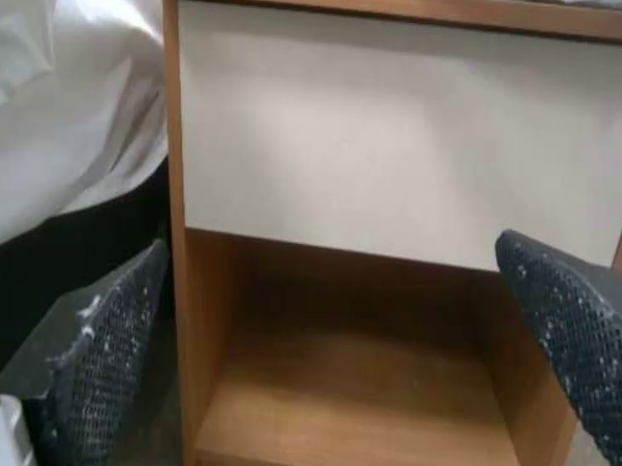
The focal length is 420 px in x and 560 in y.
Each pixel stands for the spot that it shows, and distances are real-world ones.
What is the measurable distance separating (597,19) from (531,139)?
7.5 centimetres

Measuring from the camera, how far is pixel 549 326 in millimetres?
105

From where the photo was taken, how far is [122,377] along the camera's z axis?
0.312ft

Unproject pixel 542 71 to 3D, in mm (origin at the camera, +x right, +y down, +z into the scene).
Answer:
(175, -92, 312)

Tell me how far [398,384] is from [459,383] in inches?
3.47

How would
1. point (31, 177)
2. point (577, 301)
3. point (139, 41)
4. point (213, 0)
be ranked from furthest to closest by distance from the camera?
point (139, 41), point (213, 0), point (31, 177), point (577, 301)

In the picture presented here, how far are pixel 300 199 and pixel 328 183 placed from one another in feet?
0.086

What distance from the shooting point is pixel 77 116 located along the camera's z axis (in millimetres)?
309

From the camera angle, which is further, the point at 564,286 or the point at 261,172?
the point at 261,172

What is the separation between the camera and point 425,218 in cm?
35.9

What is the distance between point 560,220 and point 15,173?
409mm

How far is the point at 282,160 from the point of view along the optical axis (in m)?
0.352

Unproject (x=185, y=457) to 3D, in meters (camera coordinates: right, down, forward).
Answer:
(-0.143, 0.193, 0.471)

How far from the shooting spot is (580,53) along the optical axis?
0.305 meters

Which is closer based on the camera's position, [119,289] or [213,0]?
[119,289]

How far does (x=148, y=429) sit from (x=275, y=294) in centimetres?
24.1

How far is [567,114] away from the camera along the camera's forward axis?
0.321 meters

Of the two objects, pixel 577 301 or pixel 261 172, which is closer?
pixel 577 301

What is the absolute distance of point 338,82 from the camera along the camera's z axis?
328 mm

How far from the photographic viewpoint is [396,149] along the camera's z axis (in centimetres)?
34.2

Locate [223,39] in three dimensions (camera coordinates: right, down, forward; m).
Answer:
(-0.069, -0.115, 0.321)

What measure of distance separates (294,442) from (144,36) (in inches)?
14.79

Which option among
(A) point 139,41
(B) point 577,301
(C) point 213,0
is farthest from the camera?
(A) point 139,41
